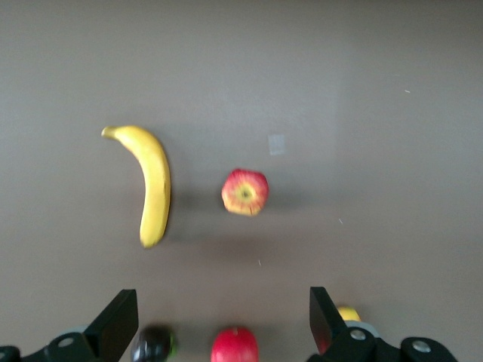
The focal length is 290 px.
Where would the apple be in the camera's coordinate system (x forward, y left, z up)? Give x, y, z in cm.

(40.3, -0.2, -1.1)

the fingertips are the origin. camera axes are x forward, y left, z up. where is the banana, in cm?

(25.7, 11.6, 6.1)

